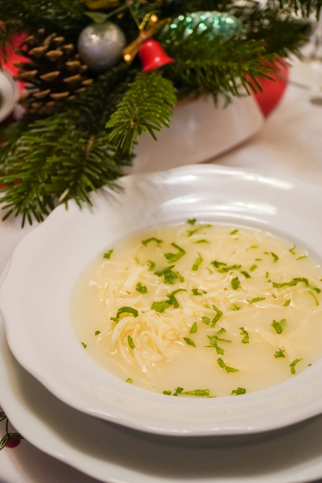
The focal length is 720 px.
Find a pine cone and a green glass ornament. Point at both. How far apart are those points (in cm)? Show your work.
Pine cone: at (50, 73), depth ≈ 51.2 cm
Green glass ornament: at (201, 27), depth ≈ 51.8 cm
Difference across the image ≈ 11.4 cm
Depth difference = 51.8 - 51.2 = 0.6 cm
Total distance = √(difference across the image² + depth difference²) = √(11.4² + 0.6²) = 11.4 cm
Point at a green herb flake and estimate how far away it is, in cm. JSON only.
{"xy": [197, 393], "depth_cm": 39.1}
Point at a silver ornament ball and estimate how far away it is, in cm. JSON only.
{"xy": [101, 45], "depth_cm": 51.7}
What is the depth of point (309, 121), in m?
0.63
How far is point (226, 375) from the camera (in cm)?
40.3
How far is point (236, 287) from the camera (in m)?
0.45
